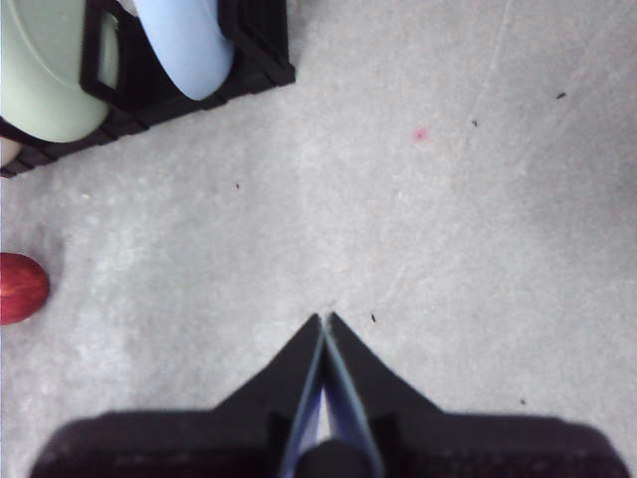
Input: Right or left: which way to slide the gripper toward the plate at 45,102?
Output: The side of the gripper that the plate at 45,102 is on is the left.
Input: Right or left: which way to slide the gripper toward the apple at 23,278?
Output: The side of the gripper that the apple at 23,278 is on is the left.
